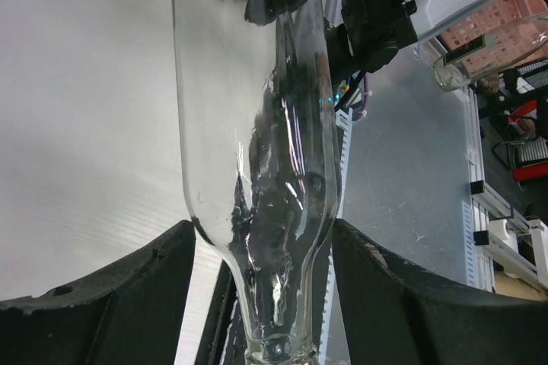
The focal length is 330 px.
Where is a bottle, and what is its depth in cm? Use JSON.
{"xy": [492, 52], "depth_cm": 71.5}
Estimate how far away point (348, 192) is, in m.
0.447
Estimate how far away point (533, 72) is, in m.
3.385
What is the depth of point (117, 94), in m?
0.291
